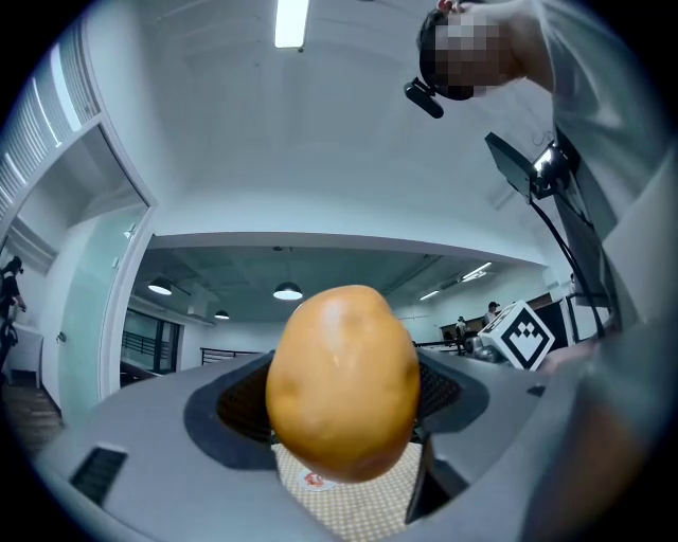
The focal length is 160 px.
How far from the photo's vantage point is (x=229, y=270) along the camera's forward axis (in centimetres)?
414.0

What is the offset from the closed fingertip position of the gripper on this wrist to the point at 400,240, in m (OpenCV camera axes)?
(0.595, -0.372, 1.377)

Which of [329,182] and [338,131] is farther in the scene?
[338,131]

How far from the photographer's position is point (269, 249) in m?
3.534

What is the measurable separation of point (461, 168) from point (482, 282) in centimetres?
480.7

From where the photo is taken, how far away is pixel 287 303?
21.359 ft

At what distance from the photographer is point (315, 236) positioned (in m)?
1.344

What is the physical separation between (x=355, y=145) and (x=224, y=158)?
184.3 cm

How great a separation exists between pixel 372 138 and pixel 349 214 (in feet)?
6.159

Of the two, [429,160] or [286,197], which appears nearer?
[286,197]

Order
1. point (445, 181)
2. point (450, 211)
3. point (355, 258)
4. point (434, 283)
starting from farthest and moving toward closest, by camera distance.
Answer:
point (434, 283), point (355, 258), point (445, 181), point (450, 211)

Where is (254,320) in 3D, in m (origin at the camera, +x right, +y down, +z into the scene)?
(-3.491, 1.945, 6.018)

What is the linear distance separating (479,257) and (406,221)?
4.674 feet

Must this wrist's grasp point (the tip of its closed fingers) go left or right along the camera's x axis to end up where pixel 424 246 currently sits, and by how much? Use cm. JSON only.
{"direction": "right", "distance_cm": 90.7}

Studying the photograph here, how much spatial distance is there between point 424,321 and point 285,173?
8.450 meters

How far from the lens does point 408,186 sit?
1.878 metres

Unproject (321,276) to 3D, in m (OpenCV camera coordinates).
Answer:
(-0.572, 0.114, 5.113)

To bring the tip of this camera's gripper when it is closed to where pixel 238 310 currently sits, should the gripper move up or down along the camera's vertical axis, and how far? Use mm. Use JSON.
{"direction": "down", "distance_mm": 1521}

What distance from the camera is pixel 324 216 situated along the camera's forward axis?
140.9 centimetres

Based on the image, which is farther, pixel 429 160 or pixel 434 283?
pixel 434 283

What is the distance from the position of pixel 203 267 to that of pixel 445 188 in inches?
236.44

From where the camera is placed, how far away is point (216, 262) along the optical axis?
3.700m

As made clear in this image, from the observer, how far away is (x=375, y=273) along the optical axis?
5.299 meters

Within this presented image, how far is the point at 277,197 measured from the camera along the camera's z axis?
1415 millimetres

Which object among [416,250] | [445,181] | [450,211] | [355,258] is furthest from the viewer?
[355,258]

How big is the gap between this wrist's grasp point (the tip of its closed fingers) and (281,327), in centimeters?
686.0

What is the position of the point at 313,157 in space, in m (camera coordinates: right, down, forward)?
(-0.334, -1.484, 1.758)
